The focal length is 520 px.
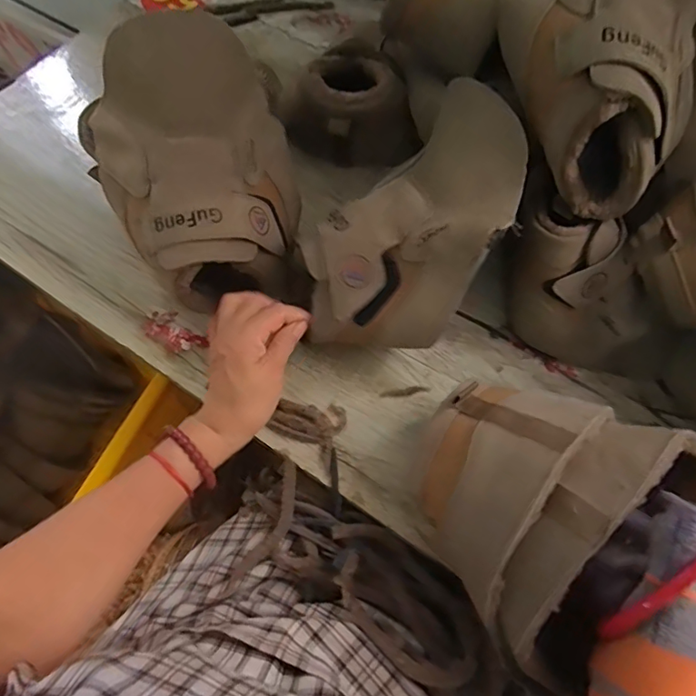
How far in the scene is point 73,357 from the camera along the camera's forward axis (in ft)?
2.842

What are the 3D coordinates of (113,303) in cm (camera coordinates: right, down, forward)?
(-23.9, -4.5, 52.9)

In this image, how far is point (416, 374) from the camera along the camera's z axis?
1.638ft

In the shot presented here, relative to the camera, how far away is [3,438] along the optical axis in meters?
0.836

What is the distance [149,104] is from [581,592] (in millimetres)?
497

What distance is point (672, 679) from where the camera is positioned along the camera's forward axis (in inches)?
10.86

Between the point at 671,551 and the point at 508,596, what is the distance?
98 mm

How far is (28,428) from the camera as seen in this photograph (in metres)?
0.860

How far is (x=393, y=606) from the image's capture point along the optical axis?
41.1 cm

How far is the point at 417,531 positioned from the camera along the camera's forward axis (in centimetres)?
43.8

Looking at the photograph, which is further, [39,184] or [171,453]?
[39,184]

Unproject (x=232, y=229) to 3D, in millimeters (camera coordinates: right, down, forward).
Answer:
(-100, -102, 447)

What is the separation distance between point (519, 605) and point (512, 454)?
3.65 inches

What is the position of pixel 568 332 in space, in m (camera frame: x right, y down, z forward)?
(0.204, -0.015, 0.481)

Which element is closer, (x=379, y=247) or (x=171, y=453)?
(x=171, y=453)

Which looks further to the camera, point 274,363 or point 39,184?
point 39,184

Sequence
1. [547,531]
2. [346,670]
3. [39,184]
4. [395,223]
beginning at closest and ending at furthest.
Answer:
[547,531] → [346,670] → [395,223] → [39,184]

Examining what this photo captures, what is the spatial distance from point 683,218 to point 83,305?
0.540 metres

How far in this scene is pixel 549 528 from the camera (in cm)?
32.9

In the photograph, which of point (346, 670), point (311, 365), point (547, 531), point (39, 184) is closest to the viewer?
point (547, 531)

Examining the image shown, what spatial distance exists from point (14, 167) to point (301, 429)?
468mm

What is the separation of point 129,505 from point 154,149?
29.5 cm

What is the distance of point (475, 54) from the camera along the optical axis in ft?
1.511
